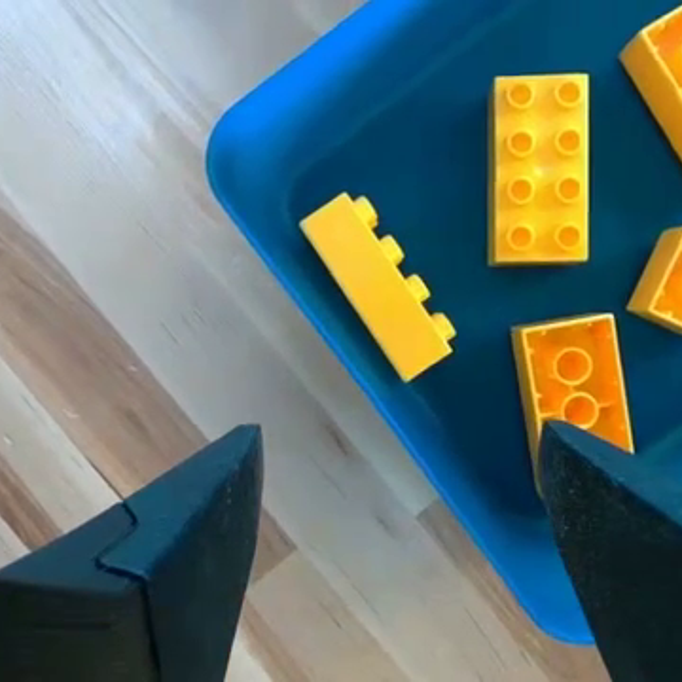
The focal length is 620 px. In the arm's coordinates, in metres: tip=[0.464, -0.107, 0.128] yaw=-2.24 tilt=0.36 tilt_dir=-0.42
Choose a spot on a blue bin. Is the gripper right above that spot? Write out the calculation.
Blue bin: pixel (357, 114)
Where the gripper would land: (406, 391)
Gap right in the image ≈ -0.019 m
Gap up in the image ≈ 0.103 m
Image right, in the arm's axes = (cos(yaw), sin(yaw)) = (cos(-2.24), sin(-2.24)) = (-0.620, -0.784)
Image up, in the arm's axes = (-sin(yaw), cos(yaw)) = (0.784, -0.620)
Move = gap right × image right + gap up × image up = -0.019 × (-0.620, -0.784) + 0.103 × (0.784, -0.620) = (0.093, -0.049) m
Goal = tip + move = (0.464, -0.107) + (0.093, -0.049) = (0.557, -0.156) m
Length of the move = √(0.093² + (-0.049)²) = 0.105 m
Lined up (within 0.02 m)? 0.105 ≥ 0.02, so no
